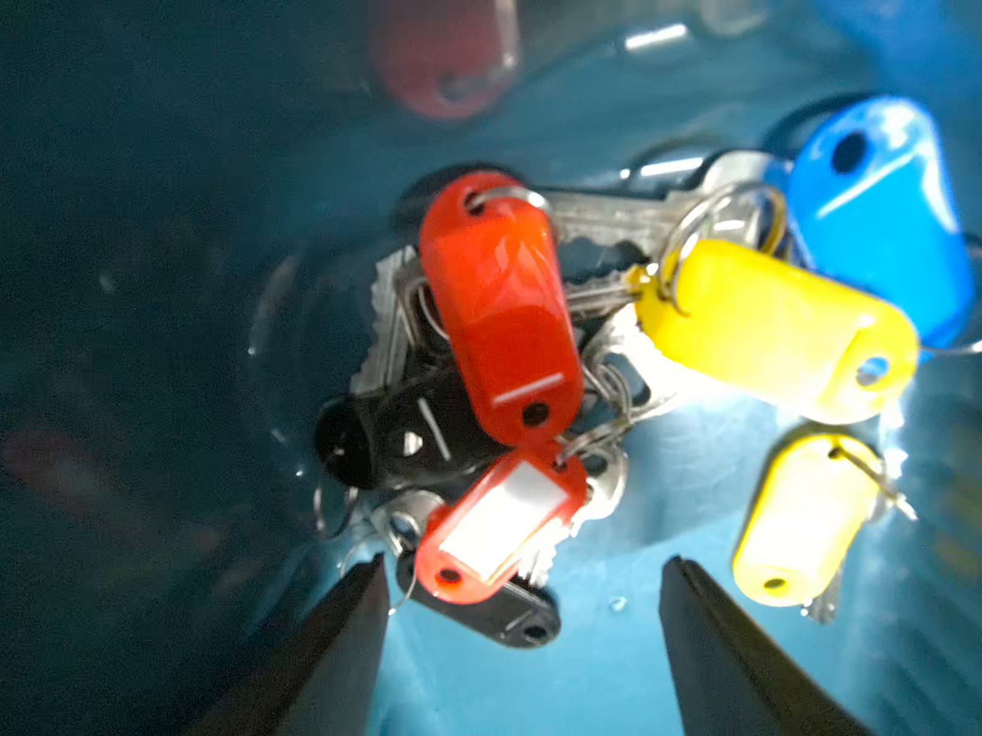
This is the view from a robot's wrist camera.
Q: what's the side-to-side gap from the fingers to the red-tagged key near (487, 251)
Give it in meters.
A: left by 0.004 metres
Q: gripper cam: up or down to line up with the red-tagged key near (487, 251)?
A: up
